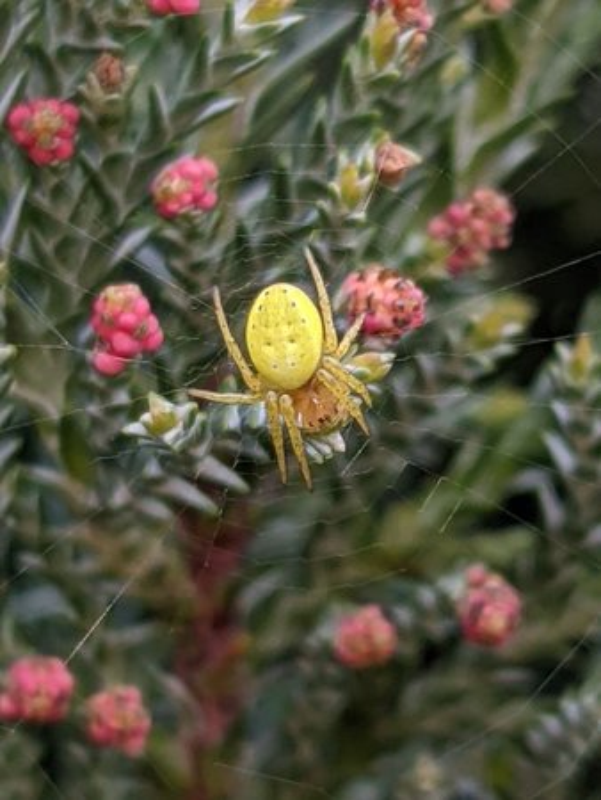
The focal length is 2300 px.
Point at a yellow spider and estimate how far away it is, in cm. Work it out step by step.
Pixel: (294, 367)
Edges: (274, 283), (310, 488)
Span in the image = √((310 − 274)² + (488 − 283)²) = 208 px
Actual span ≈ 1.3 cm
Depth = focal length × actual span / span in the image = 2300 × 1.3 / 208 = 14.4 cm
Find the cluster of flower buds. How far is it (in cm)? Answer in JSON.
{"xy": [123, 328], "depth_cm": 12.6}
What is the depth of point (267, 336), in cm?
13.6
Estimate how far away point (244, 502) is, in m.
0.143
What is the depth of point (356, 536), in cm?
14.7
